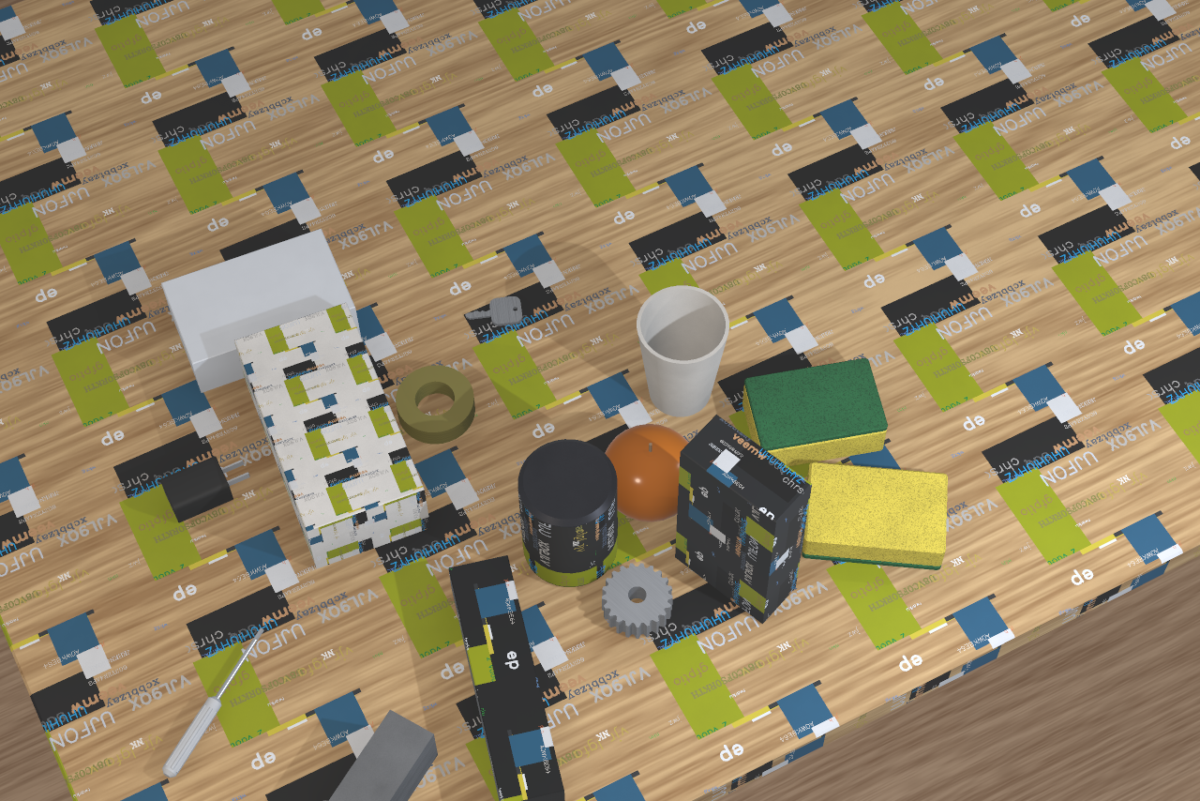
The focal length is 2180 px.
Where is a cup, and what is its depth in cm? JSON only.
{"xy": [682, 337], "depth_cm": 176.1}
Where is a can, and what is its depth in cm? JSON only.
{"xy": [568, 512], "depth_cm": 160.2}
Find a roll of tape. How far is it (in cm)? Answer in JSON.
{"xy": [440, 423], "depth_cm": 174.6}
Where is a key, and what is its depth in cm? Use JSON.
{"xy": [501, 311], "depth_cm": 181.8}
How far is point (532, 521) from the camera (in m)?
1.615
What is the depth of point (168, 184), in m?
1.892
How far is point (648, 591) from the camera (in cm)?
166.7
